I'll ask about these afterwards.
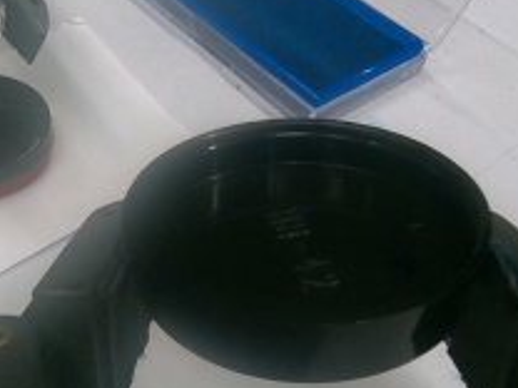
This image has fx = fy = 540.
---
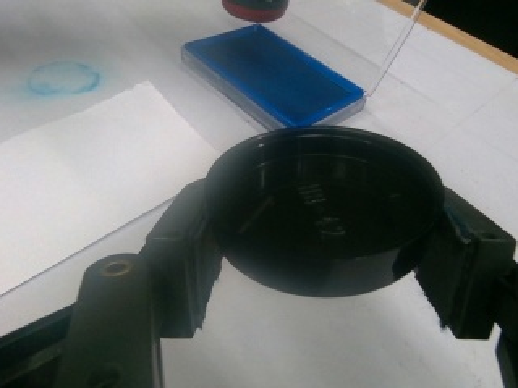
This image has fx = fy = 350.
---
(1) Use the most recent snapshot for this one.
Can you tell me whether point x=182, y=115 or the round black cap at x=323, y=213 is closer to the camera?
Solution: round black cap at x=323, y=213
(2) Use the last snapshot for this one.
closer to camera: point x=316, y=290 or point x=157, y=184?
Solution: point x=316, y=290
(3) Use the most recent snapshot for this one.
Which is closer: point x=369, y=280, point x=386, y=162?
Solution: point x=369, y=280
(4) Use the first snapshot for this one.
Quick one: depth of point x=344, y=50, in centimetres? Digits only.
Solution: 26.5
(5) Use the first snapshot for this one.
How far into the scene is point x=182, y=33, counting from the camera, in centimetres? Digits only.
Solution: 27.5
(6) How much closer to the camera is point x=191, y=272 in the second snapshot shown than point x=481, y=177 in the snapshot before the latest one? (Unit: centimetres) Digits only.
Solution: 16.9
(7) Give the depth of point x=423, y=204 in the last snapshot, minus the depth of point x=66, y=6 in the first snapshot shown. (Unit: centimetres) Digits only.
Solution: -18.3
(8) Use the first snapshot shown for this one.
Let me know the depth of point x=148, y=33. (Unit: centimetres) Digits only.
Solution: 27.2
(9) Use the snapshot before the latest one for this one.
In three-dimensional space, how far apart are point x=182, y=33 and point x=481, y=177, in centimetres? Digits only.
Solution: 15.9
